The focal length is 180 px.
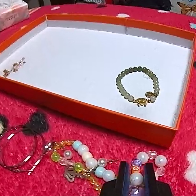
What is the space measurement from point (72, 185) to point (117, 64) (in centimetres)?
15.7

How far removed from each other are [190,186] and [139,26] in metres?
0.24

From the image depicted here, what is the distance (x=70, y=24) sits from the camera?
32.9 centimetres

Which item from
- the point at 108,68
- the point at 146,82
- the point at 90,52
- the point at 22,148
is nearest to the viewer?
the point at 22,148

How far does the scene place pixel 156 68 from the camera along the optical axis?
8.45 inches

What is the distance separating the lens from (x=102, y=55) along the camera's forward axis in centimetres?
24.8

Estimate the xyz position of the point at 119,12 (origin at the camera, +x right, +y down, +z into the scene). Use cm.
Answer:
(4.2, -20.7, 39.4)

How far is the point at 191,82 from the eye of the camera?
0.20 m

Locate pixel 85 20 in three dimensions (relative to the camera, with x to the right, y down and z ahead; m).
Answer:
(-0.028, -0.144, 0.311)

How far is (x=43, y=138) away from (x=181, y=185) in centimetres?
13.1

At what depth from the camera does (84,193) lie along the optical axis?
0.12 m

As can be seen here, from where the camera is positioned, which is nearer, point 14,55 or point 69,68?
point 69,68

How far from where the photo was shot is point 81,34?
1.006ft

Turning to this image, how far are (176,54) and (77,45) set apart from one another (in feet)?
0.50

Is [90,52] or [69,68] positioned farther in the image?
[90,52]

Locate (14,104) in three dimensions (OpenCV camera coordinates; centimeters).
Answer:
(-10.3, 0.6, 20.2)

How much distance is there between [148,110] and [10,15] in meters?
0.49

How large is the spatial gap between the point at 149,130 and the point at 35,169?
103 mm

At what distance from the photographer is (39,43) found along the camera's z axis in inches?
12.08

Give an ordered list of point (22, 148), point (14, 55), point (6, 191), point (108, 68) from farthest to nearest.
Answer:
point (14, 55) > point (108, 68) > point (22, 148) > point (6, 191)

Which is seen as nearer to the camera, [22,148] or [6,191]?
[6,191]

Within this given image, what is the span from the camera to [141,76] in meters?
0.21

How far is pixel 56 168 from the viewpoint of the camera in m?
0.14
